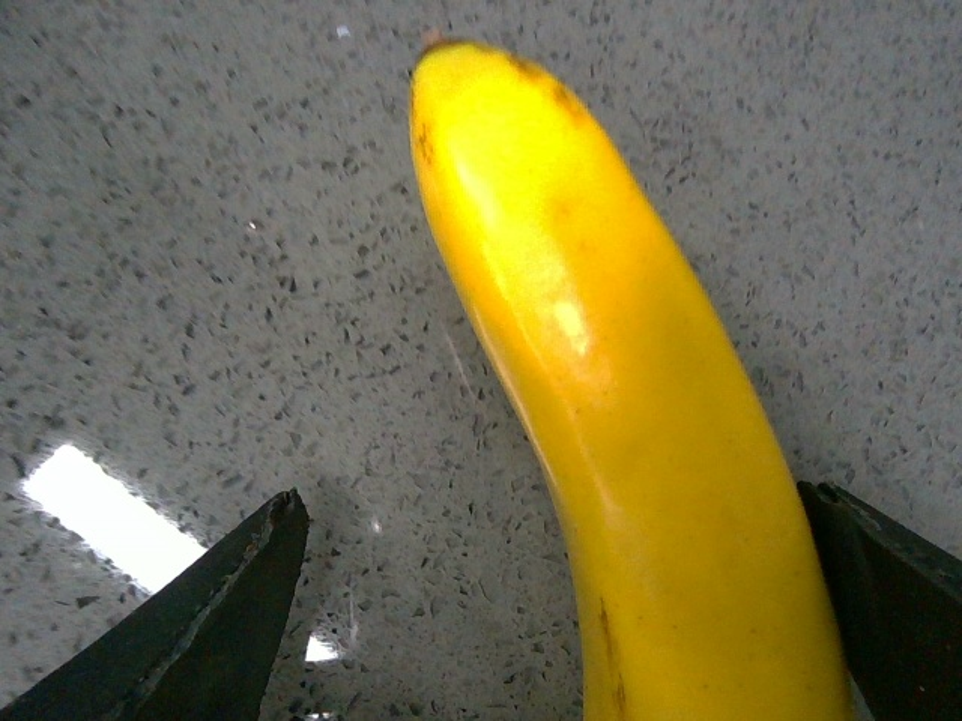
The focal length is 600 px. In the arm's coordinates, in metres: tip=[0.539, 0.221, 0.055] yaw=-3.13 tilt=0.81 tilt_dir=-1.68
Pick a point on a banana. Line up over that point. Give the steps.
Banana: pixel (602, 391)
Spot straight below the gripper: (508, 507)
Gap right in the picture ≈ 0.007 m
Gap up in the picture ≈ 0.015 m
Picture right, in the arm's axes = (cos(yaw), sin(yaw)) = (cos(-3.13), sin(-3.13)) = (-1.000, -0.012)
Picture up, in the arm's axes = (-sin(yaw), cos(yaw)) = (0.012, -1.000)
Move = gap right * picture right + gap up * picture up = 0.007 * (-1.000, -0.012) + 0.015 * (0.012, -1.000) = (-0.007, -0.015) m
Target = tip + move = (0.539, 0.221) + (-0.007, -0.015) = (0.532, 0.206) m
Distance to move = sqrt((-0.007)^2 + (-0.015)^2) = 0.017 m
Lined up to begin with (within 0.02 m)? 0.017 < 0.02, so yes
